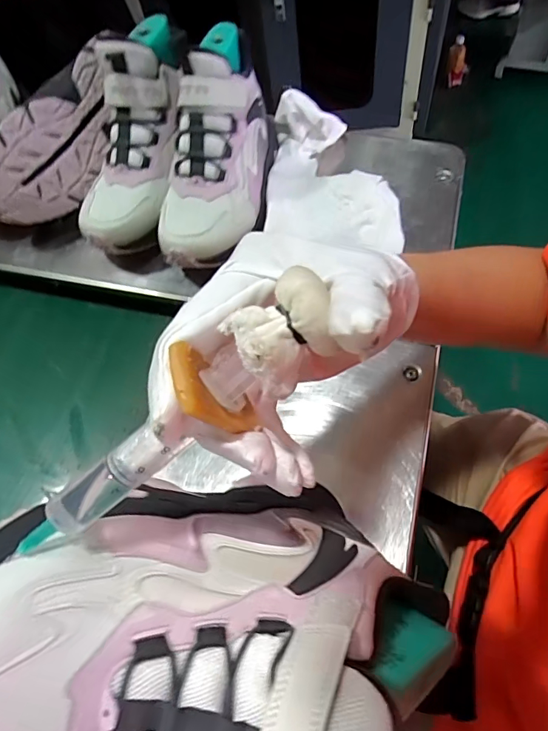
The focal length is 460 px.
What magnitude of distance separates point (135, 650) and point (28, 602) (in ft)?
0.143

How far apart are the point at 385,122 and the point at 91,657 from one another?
1727 mm

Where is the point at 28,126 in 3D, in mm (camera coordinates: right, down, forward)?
(-237, -234, 472)

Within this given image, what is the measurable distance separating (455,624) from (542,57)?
2363 millimetres

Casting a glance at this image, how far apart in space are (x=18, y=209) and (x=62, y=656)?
0.455 meters

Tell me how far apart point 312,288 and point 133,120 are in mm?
402

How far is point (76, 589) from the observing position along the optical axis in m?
0.182

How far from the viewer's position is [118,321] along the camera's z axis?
0.510m

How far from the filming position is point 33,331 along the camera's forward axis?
512mm

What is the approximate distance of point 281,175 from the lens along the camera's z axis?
510mm

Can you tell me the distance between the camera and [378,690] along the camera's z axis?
0.575 feet

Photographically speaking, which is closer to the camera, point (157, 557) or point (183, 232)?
point (157, 557)

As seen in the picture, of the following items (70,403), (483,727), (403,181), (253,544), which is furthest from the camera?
(403,181)

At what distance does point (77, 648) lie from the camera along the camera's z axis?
176mm

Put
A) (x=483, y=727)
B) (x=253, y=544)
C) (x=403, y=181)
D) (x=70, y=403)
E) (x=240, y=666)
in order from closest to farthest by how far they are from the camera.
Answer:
(x=240, y=666) → (x=253, y=544) → (x=483, y=727) → (x=70, y=403) → (x=403, y=181)

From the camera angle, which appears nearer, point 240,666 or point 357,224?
point 240,666

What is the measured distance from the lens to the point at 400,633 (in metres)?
0.219

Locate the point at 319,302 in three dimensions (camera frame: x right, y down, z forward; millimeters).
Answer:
(15, -21, 147)

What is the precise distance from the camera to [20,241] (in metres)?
0.543

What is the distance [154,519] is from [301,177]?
0.418 metres

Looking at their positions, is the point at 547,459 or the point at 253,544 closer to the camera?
the point at 253,544

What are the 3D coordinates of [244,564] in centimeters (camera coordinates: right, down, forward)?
(-1.2, 9.3, 21.8)

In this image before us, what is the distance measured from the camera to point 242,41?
1.484ft
